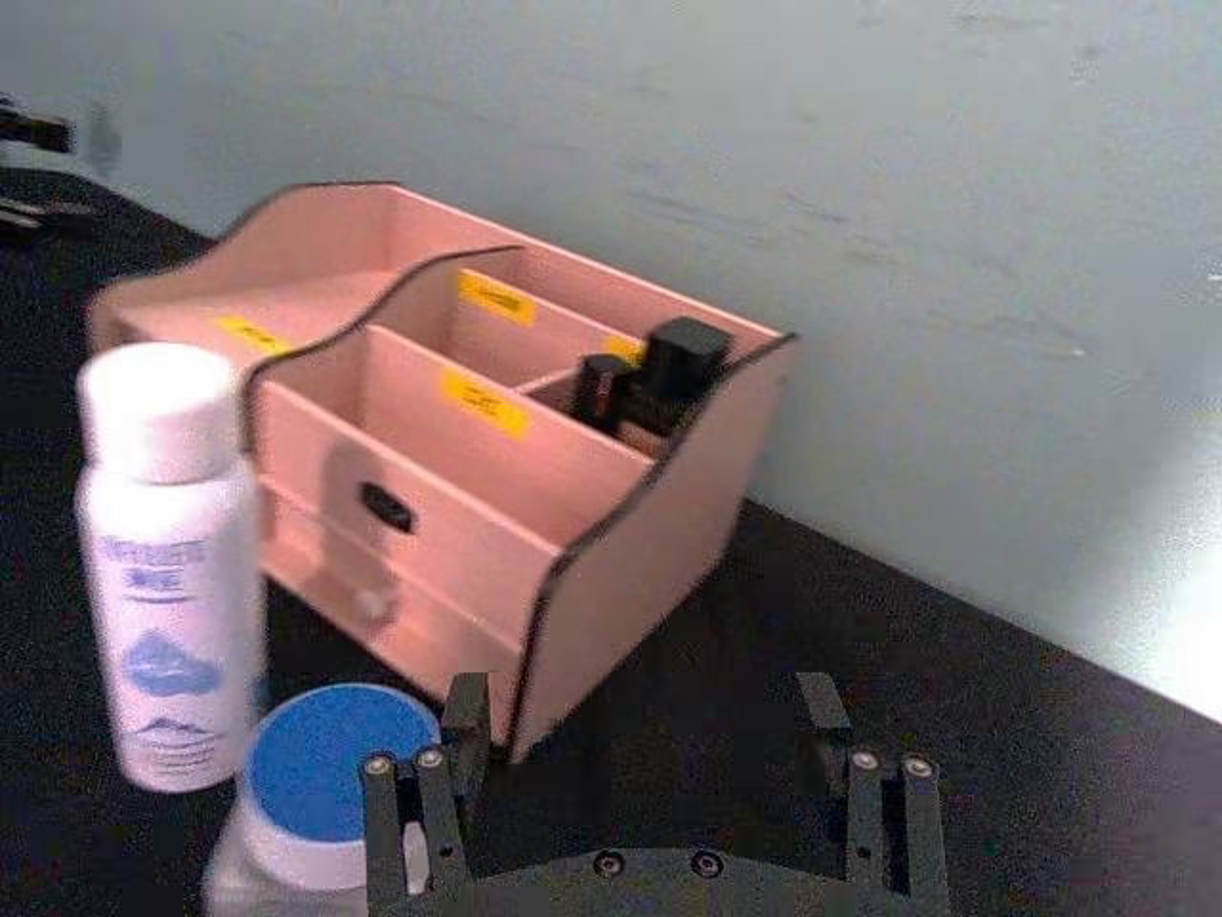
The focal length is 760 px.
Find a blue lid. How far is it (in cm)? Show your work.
Position in the image: (316, 736)
Endpoints: (277, 826), (383, 688)
Span in pixels = √((383 - 277)² + (826 - 688)²) = 174 px
Physical span ≈ 4.7 cm
Depth = focal length × physical span / span in pixels = 760 × 4.7 / 174 = 20.5 cm
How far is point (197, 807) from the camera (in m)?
0.242
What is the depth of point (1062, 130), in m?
0.364
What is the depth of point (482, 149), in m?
0.535
